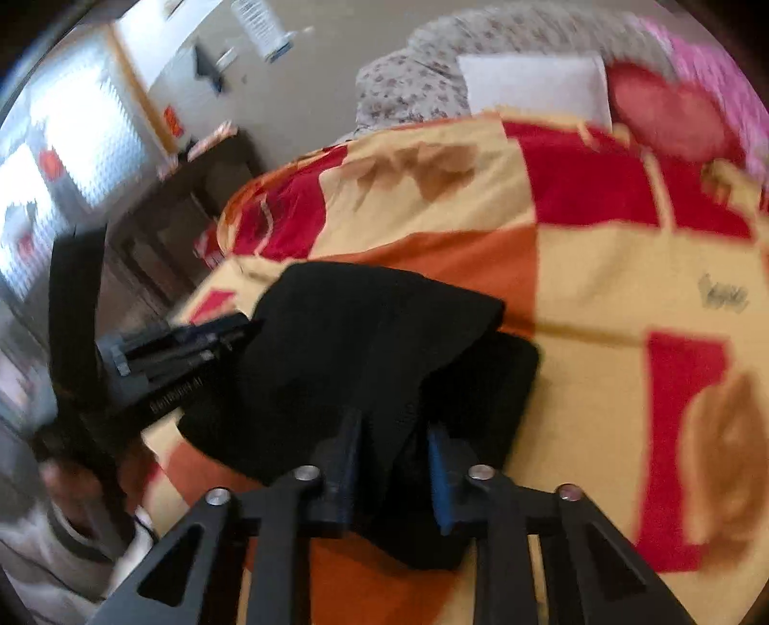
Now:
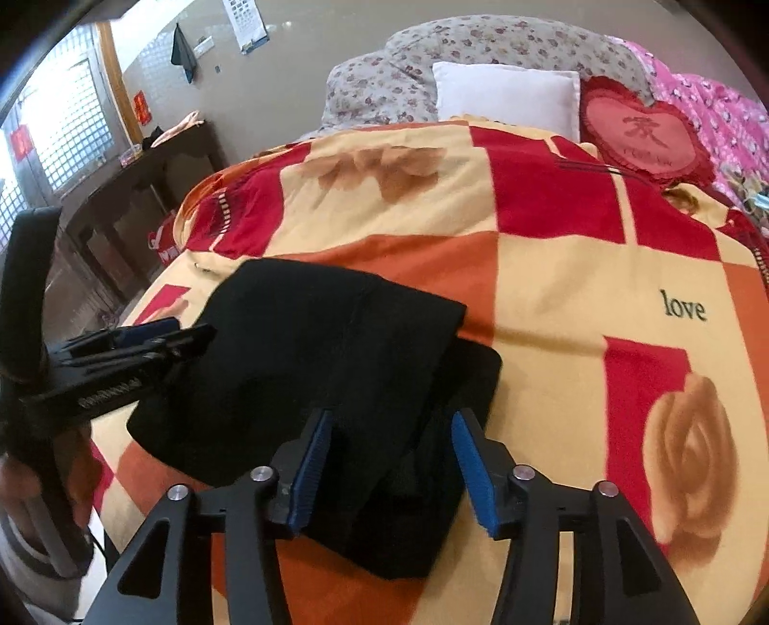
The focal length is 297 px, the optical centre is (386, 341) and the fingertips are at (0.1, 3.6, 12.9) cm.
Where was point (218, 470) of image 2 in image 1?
[269, 464]
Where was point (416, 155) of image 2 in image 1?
[451, 151]
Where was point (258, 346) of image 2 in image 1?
[307, 344]
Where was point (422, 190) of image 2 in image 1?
[460, 186]
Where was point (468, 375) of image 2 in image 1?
[509, 369]
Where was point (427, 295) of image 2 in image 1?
[462, 292]
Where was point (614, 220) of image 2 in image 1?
[649, 207]
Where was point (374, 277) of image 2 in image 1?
[414, 275]
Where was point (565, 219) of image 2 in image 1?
[601, 208]
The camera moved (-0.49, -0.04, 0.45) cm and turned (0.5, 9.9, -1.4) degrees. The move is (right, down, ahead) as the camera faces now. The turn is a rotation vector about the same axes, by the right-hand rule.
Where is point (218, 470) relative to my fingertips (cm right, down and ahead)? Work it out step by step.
In image 1: (269, 464)
Lens distortion: too large to triangulate
Estimated depth ≈ 13.2 cm
Right of the camera ≈ -9.1 cm
Down from the camera ≈ 7.0 cm
From the fingertips = (right, down, depth) − fingertips = (-9.1, 7.0, 13.2) − (0.1, 3.6, 12.9) = (-9.2, 3.4, 0.3) cm
If I closed now, would that point be between the fingertips? no
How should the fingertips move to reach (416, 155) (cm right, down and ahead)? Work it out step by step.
In image 1: (451, 151)
Lens distortion: too large to triangulate
Estimated depth ≈ 25.8 cm
Right of the camera ≈ 3.0 cm
Down from the camera ≈ -18.9 cm
From the fingertips = (right, down, depth) − fingertips = (3.0, -18.9, 25.8) − (0.1, 3.6, 12.9) = (2.9, -22.5, 12.9) cm
If I closed now, would that point be between the fingertips? no
